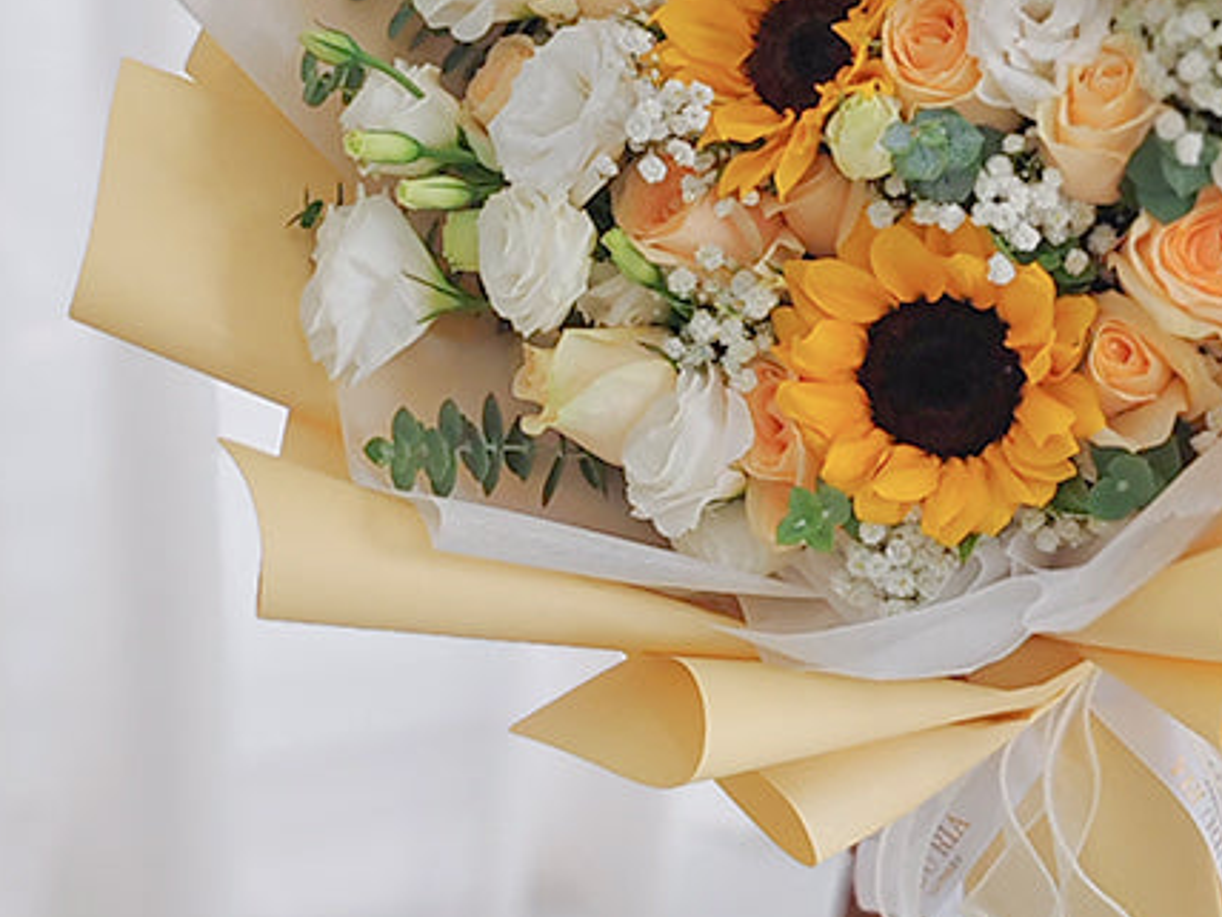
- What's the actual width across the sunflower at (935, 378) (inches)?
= 4.2
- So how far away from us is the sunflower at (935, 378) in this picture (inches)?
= 45.3
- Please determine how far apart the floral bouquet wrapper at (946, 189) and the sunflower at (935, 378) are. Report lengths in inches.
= 2.4
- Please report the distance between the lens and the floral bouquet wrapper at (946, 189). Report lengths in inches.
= 44.8
